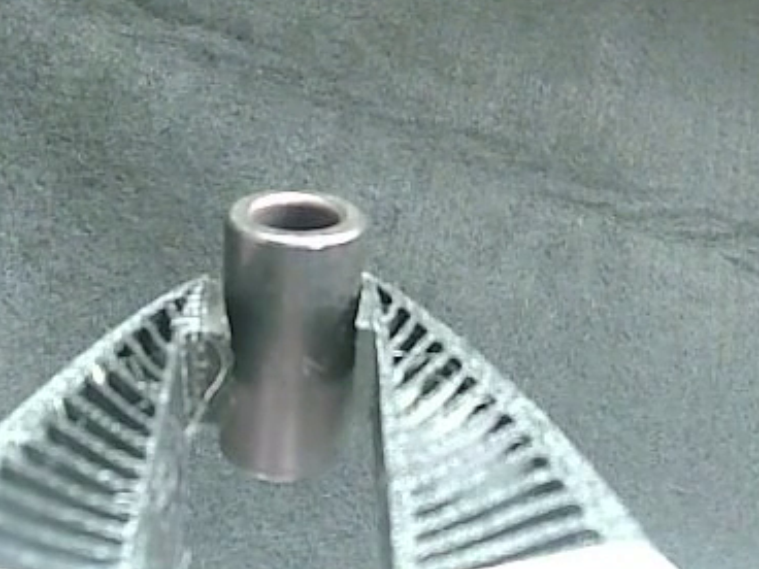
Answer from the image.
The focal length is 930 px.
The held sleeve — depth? Approx. 5 inches.
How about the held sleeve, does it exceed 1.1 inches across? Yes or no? No.
